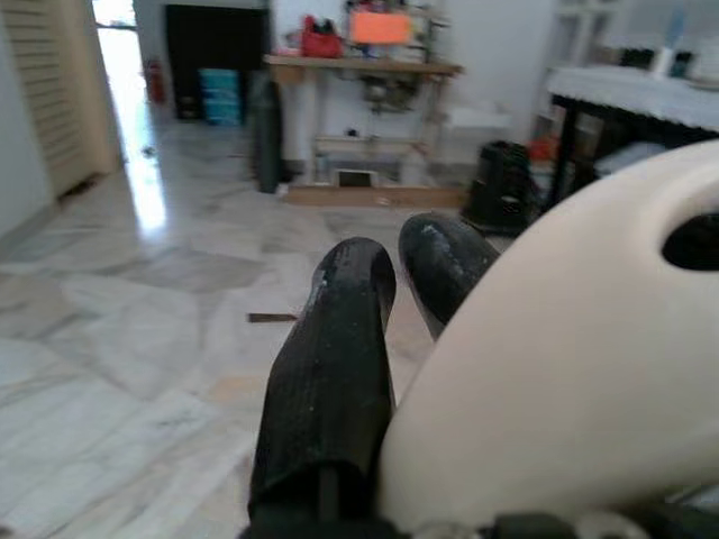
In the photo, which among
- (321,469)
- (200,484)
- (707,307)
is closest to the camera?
(707,307)

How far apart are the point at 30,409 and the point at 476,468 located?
4.205 ft

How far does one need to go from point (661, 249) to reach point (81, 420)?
4.010ft

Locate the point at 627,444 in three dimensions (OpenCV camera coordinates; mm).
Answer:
(38, 26, 65)

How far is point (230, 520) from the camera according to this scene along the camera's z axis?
83.8 cm

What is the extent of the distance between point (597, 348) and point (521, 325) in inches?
0.52

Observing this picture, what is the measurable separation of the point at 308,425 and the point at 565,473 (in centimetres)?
5.2

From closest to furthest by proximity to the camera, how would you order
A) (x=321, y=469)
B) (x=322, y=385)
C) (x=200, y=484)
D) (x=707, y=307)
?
1. (x=707, y=307)
2. (x=321, y=469)
3. (x=322, y=385)
4. (x=200, y=484)

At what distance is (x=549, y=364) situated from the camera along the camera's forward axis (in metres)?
0.074

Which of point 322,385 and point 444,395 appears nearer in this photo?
point 444,395

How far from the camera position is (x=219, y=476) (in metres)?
0.912

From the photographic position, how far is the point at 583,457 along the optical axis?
68 millimetres

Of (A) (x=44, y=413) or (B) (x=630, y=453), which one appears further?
(A) (x=44, y=413)

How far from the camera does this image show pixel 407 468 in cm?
8.4

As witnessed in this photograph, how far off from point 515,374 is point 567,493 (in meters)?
0.019

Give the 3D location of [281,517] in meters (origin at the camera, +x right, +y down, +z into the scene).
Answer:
(-0.014, 0.046, 0.081)

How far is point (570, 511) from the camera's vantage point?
0.069 meters

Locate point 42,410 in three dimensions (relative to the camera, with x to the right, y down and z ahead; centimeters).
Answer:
(-73.4, 34.4, 104.3)

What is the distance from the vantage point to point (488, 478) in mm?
74

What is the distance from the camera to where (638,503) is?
0.067 meters

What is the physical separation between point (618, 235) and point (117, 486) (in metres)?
1.066

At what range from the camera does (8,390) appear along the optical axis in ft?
3.589
